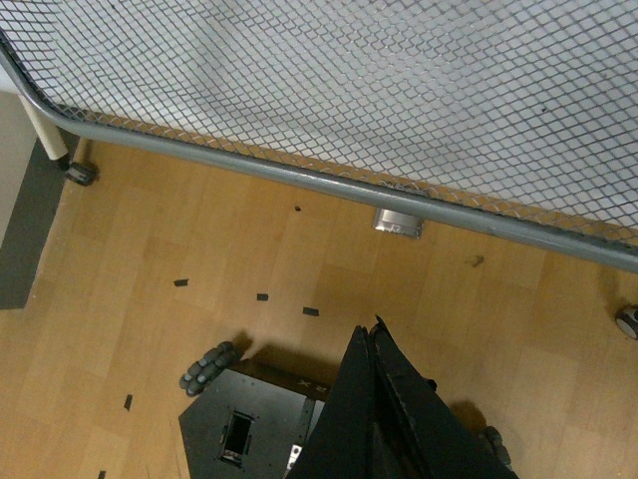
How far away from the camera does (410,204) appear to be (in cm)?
15.8

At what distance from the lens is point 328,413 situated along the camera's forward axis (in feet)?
0.226

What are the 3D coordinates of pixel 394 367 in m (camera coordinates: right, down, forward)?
(0.015, 0.025, 0.080)

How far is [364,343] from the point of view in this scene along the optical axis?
8.8 cm

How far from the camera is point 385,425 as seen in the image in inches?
3.14

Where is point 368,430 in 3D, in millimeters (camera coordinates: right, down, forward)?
(8, 31, 65)

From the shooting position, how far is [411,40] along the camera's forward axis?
20.6 cm

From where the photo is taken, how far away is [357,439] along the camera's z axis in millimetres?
63

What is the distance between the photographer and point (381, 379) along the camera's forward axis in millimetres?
79

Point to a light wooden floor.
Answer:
[200,259]

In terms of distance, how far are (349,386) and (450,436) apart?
0.020 m

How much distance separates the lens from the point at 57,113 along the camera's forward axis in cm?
18.5
